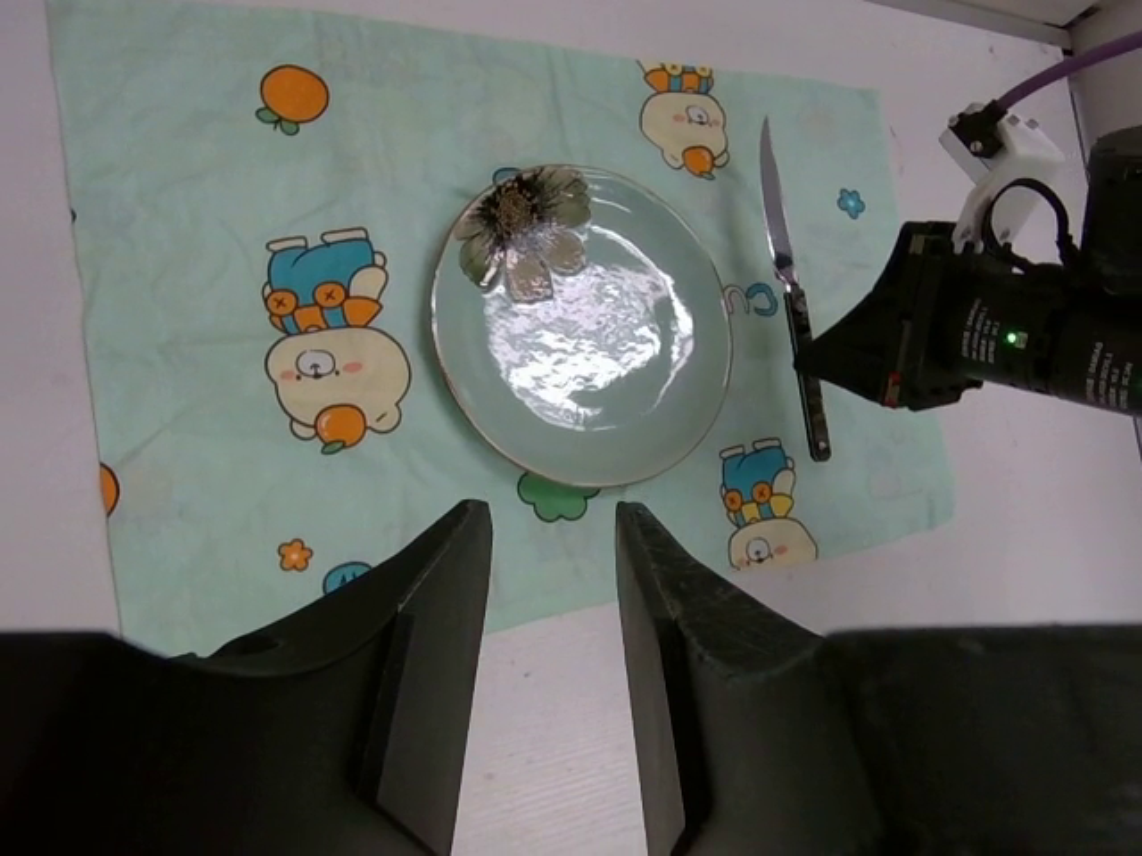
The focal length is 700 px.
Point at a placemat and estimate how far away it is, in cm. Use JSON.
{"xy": [275, 168], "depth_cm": 37.2}
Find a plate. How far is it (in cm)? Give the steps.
Position in the image: (580, 321)
Opposite edges: (581, 168), (581, 485)
Size in pixels = 485 - 168 = 317 px
Physical size ≈ 19.9 cm
Depth = focal length · physical size / size in pixels = 700 · 19.9 / 317 = 43.9 cm
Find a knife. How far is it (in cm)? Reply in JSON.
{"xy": [771, 182], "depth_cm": 51.2}
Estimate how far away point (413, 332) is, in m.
0.390
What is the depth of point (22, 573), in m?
0.307
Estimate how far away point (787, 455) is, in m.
0.489
